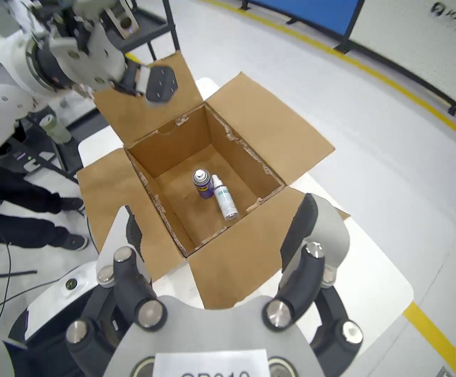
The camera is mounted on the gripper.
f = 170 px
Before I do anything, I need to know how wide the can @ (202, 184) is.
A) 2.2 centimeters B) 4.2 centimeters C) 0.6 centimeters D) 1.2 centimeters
B) 4.2 centimeters

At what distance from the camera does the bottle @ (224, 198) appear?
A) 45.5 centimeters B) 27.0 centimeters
A) 45.5 centimeters

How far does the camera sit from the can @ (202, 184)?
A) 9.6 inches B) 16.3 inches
B) 16.3 inches

